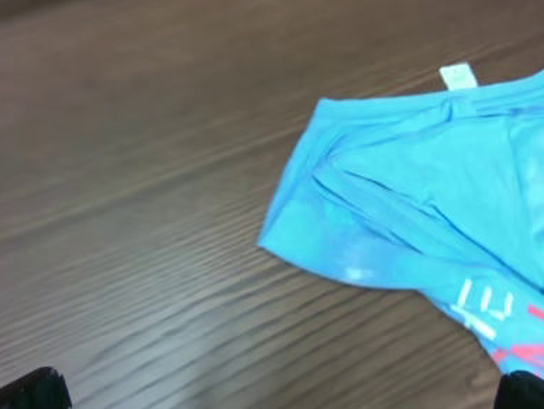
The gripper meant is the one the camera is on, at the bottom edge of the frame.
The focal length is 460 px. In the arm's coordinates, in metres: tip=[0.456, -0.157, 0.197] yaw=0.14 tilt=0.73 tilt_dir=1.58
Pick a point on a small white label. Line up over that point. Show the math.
Small white label: at (458, 75)
Where the gripper would land: (243, 375)
Gap right in the image ≈ 0.164 m
Gap up in the image ≈ 0.228 m
Image right, in the arm's axes = (cos(yaw), sin(yaw)) = (cos(0.14), sin(0.14)) = (0.990, 0.140)
Image up, in the arm's axes = (-sin(yaw), cos(yaw)) = (-0.140, 0.990)
Move = gap right × image right + gap up × image up = 0.164 × (0.990, 0.140) + 0.228 × (-0.140, 0.990) = (0.130, 0.249) m
Target = tip + move = (0.456, -0.157) + (0.130, 0.249) = (0.586, 0.092) m
Length of the move = √(0.130² + 0.249²) = 0.281 m
Lined up before the move (within 0.02 m)? 0.281 ≥ 0.02, so no
